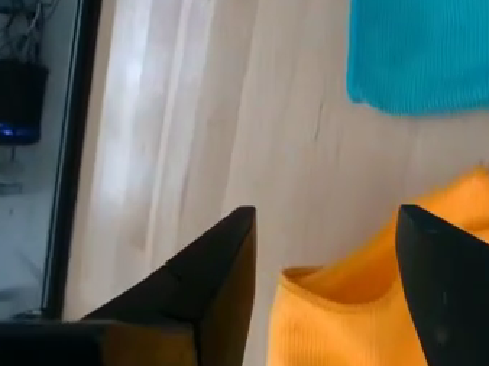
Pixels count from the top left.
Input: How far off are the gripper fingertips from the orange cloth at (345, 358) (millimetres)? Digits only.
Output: 126
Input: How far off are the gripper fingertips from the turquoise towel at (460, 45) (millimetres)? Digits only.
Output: 156
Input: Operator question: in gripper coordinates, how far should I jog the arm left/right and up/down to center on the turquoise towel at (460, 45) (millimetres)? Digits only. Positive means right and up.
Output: [77, 27]
